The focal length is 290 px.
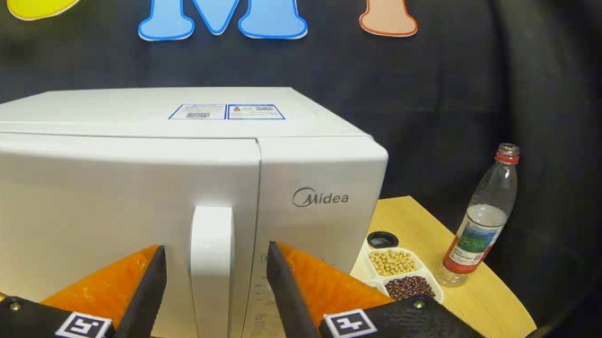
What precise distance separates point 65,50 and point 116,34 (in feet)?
0.415

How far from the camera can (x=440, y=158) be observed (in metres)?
0.671

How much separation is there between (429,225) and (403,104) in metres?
0.303

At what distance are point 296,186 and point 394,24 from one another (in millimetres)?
589

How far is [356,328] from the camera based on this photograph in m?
0.082

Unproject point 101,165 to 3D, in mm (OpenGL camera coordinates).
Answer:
(-96, -1, -120)

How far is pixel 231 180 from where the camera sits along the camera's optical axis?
0.138 meters

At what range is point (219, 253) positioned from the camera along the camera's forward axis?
0.422 ft

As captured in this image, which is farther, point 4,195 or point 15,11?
point 15,11

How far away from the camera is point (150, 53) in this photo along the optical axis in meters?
0.480

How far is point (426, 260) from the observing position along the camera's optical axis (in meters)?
0.384

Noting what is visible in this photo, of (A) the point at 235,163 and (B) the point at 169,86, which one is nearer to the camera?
(A) the point at 235,163

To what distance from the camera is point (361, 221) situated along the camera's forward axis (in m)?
0.168

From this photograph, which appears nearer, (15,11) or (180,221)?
(180,221)

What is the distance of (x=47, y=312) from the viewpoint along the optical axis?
59 mm

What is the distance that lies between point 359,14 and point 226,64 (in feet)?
1.026

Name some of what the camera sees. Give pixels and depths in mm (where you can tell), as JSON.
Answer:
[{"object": "white microwave", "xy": [85, 220], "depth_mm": 132}, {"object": "clear plastic bottle", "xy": [482, 220]}]

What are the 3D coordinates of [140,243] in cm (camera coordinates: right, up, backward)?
(-8.7, -5.2, -14.4)
